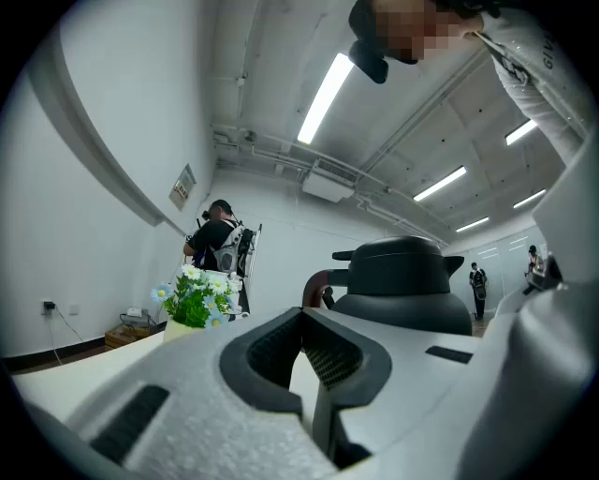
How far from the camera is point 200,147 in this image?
1647 mm

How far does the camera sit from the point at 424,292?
82 millimetres

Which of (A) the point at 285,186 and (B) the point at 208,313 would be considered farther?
(A) the point at 285,186

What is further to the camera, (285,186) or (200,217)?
(285,186)

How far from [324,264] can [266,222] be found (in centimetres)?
140.6

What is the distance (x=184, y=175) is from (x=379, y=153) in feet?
10.627

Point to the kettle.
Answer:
(402, 282)

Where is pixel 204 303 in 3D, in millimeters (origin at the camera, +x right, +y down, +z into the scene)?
(-145, 98, 181)

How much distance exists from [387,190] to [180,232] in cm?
383.6

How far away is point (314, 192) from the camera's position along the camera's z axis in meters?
2.961

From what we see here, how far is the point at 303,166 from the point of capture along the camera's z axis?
8.740 feet

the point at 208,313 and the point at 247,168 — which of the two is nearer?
the point at 208,313

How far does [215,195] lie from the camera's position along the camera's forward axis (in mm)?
2444

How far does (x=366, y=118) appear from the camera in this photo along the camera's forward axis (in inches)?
67.97

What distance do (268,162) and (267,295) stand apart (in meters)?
2.633

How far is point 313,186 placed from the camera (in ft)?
9.114

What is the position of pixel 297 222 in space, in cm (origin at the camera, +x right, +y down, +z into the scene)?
(-5.5, -33.2, 284.3)

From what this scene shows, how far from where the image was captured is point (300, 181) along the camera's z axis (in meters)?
3.118
